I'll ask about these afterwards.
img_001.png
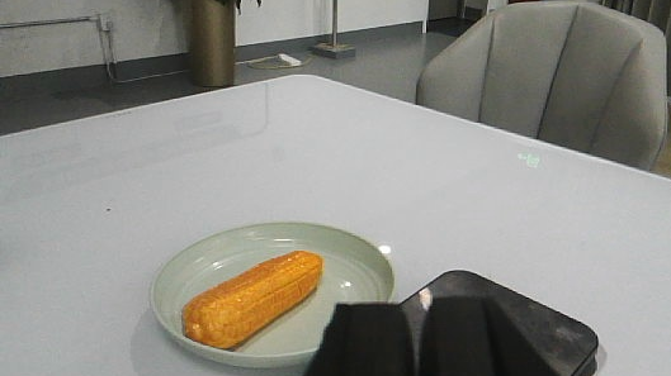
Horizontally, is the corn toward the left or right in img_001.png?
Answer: left
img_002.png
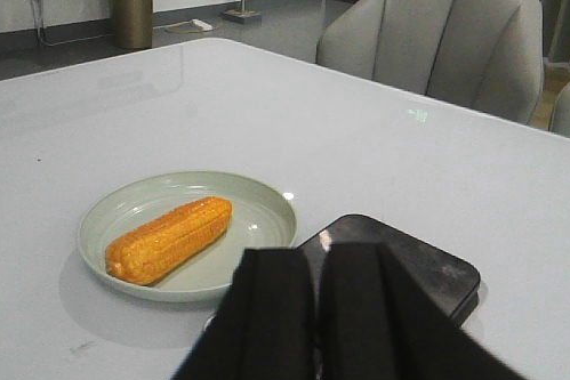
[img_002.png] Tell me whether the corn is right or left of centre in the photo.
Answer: left
